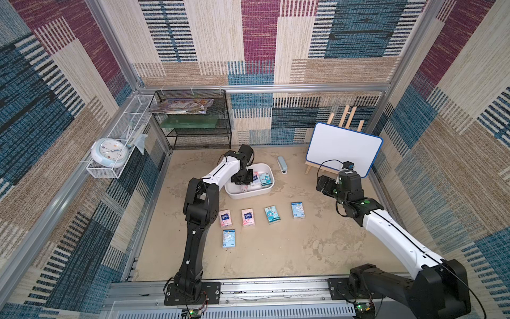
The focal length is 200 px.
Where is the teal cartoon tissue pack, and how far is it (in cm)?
(272, 215), 91.6 cm
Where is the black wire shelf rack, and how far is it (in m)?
(219, 138), 1.214 m
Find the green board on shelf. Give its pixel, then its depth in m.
(171, 121), 1.005 m
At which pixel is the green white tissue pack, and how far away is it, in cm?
(264, 178), 104.3 cm
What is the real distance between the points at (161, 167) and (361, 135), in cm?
108.1
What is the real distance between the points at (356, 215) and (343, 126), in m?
0.470
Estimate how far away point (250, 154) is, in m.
0.881
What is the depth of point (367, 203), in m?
0.599
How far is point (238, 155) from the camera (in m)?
0.766
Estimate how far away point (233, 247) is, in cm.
84.6
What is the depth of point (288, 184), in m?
1.061
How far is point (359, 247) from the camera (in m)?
0.854
